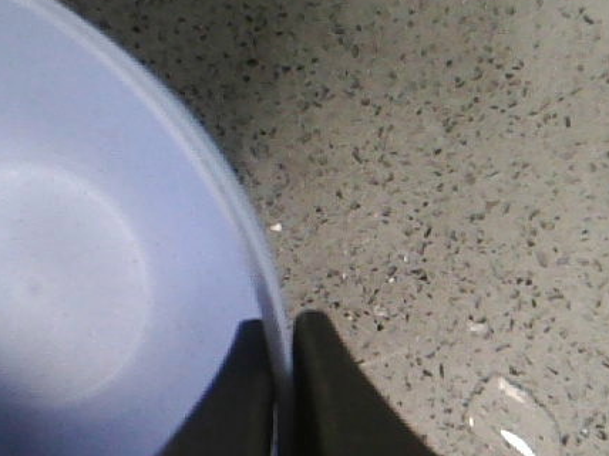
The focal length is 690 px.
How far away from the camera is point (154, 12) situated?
0.19 metres

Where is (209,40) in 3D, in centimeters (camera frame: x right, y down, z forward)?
(-2.7, -5.3, 19.2)

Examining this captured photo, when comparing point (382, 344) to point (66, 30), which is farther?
point (382, 344)

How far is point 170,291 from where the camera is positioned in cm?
14.6

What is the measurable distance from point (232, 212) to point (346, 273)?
0.313 ft

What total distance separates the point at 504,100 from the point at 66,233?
122mm

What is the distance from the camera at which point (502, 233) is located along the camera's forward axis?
19.6cm

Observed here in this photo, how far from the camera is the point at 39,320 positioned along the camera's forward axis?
0.15m

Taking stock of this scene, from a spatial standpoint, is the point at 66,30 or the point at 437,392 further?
the point at 437,392

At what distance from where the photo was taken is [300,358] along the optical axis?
0.10 meters

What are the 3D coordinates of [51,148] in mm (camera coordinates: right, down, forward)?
(-52, -16, 141)

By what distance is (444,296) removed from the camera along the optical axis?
0.20m

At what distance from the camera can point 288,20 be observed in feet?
0.63

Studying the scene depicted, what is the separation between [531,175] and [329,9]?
0.240ft

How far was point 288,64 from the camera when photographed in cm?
19.3

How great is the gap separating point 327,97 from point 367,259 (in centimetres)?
4.7

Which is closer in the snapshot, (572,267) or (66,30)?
(66,30)

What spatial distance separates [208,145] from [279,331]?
3.0cm

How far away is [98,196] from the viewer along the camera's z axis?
146 mm

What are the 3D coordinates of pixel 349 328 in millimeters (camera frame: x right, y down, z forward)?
(12, 28, 197)

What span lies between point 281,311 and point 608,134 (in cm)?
13.0
